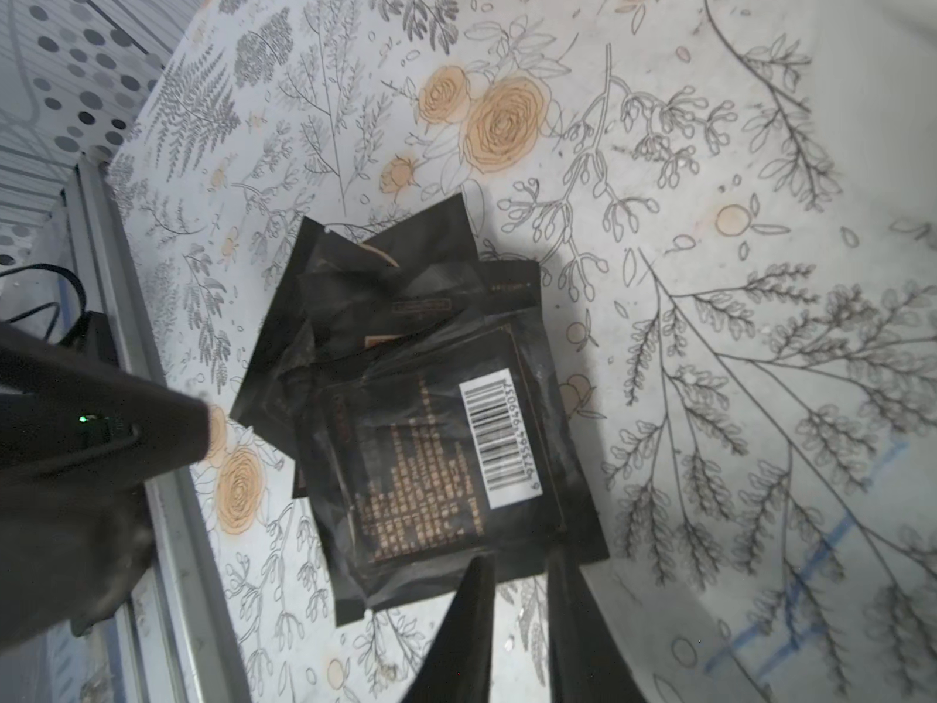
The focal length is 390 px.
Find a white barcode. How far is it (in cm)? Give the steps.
Location: (512, 484)
Opposite edges: (475, 445), (526, 431)
Apparent span = √((526 − 475)² + (445 − 431)²) = 53 px
Real span ≈ 1.6 cm
Depth = focal length × real span / apparent span = 390 × 1.6 / 53 = 11.8 cm
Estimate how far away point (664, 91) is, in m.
0.13
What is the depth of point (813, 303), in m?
0.10
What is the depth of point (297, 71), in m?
0.24
